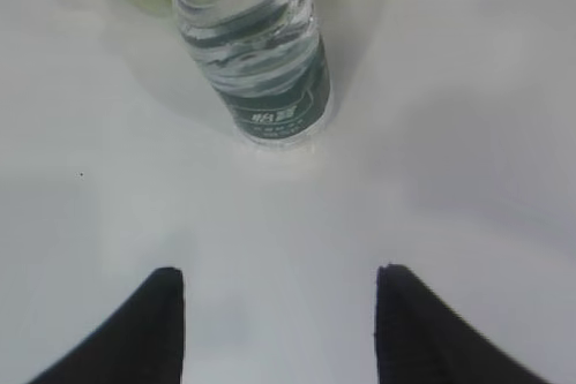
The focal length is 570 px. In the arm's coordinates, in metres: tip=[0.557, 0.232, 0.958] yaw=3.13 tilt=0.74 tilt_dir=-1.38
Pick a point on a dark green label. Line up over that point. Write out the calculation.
Dark green label: at (276, 117)
Going straight down, the gripper lands at: (336, 341)
Offset right in the picture ~ -0.023 m
Offset up in the picture ~ 0.105 m
Picture right, in the arm's axes = (cos(yaw), sin(yaw)) = (cos(3.13), sin(3.13)) = (-1.000, 0.012)
Picture up, in the arm's axes = (-sin(yaw), cos(yaw)) = (-0.012, -1.000)
Move = offset right * picture right + offset up * picture up = -0.023 * (-1.000, 0.012) + 0.105 * (-0.012, -1.000) = (0.022, -0.105) m
New position = tip + move = (0.557, 0.232) + (0.022, -0.105) = (0.579, 0.127) m
Length of the move = sqrt(0.022**2 + (-0.105)**2) = 0.107 m
Lined up already (within 0.02 m)? 0.107 >= 0.02, so no
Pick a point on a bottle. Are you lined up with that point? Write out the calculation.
Bottle: at (242, 5)
Going straight down, the gripper lands at: (336, 341)
Offset right in the picture ~ -0.023 m
Offset up in the picture ~ 0.117 m
Picture right, in the arm's axes = (cos(yaw), sin(yaw)) = (cos(3.13), sin(3.13)) = (-1.000, 0.012)
Picture up, in the arm's axes = (-sin(yaw), cos(yaw)) = (-0.012, -1.000)
Move = offset right * picture right + offset up * picture up = -0.023 * (-1.000, 0.012) + 0.117 * (-0.012, -1.000) = (0.022, -0.117) m
New position = tip + move = (0.557, 0.232) + (0.022, -0.117) = (0.579, 0.115) m
Length of the move = sqrt(0.022**2 + (-0.117)**2) = 0.119 m
Lined up (within 0.02 m)? 0.119 >= 0.02, so no
